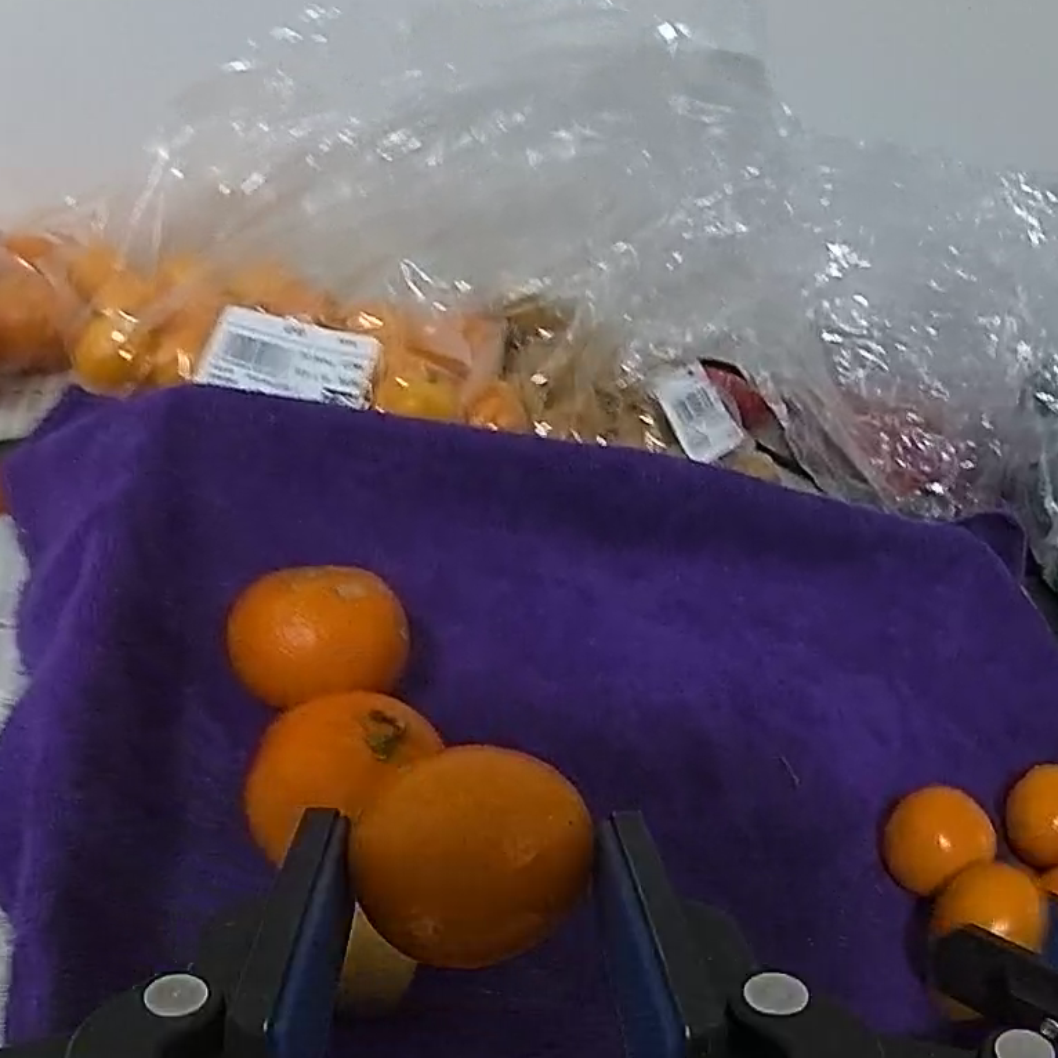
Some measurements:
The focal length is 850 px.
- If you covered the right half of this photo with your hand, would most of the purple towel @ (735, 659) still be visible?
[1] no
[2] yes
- [1]
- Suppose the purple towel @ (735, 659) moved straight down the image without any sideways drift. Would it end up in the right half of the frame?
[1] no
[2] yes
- [2]
